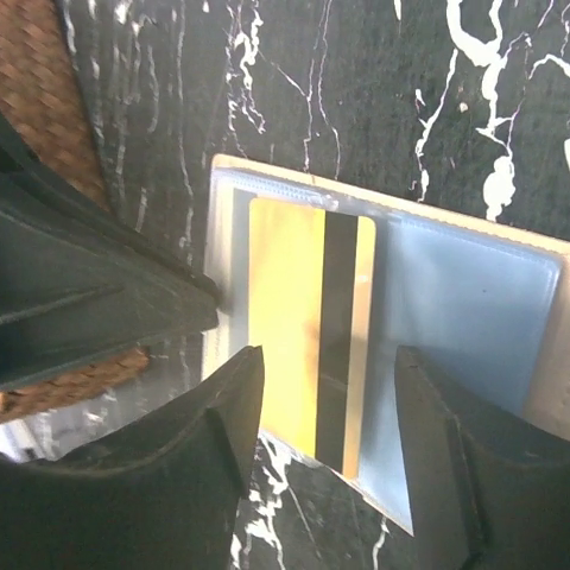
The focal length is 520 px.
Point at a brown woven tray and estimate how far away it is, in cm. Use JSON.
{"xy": [4, 30], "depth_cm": 29.7}
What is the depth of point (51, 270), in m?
0.162
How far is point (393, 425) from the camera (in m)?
0.158
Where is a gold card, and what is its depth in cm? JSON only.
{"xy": [311, 246], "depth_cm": 16.7}
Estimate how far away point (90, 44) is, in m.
0.298
